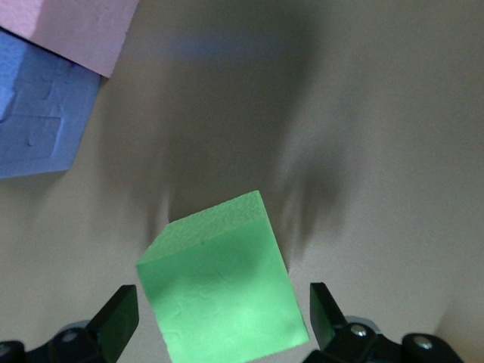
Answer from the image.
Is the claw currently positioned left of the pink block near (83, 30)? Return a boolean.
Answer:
False
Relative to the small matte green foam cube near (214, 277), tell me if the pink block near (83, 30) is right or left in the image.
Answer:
Left.
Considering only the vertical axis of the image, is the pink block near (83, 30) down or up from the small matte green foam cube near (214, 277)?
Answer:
Up.
